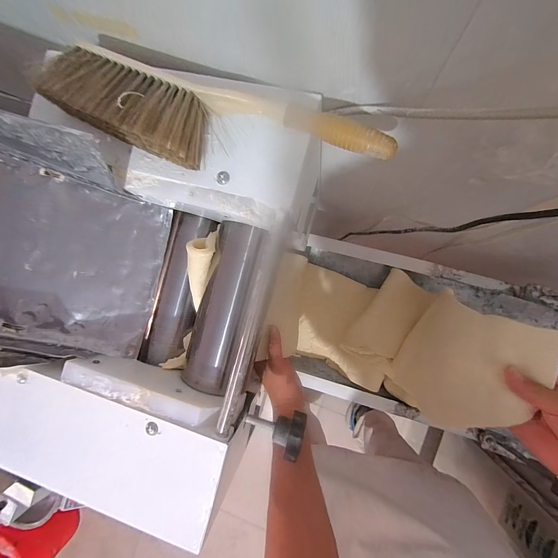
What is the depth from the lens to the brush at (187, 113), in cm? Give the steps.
Edge pixels: (45, 61), (388, 158)
Physical size parallel to the image plane ~ 37.6 cm
Apparent size = sqrt((388 - 45)**2 + (158 - 61)**2) = 356 px
Focal length ~ 270 px
Depth = focal length * physical size / apparent size = 270 * 37.6 / 356 = 28.5 cm
